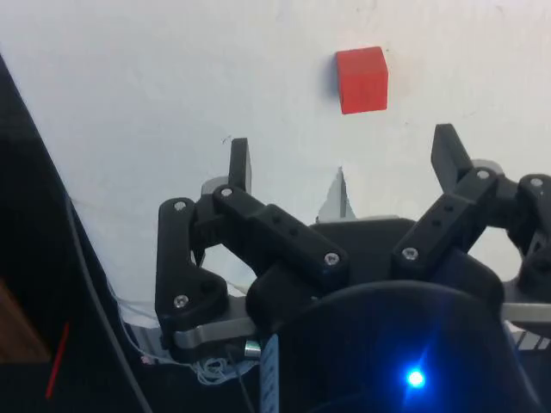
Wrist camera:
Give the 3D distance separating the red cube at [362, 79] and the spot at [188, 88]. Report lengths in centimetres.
20.2
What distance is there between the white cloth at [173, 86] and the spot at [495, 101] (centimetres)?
38.0
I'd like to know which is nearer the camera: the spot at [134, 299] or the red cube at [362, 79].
red cube at [362, 79]
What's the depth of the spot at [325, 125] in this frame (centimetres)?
64.9
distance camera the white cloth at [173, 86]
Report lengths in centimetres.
60.8
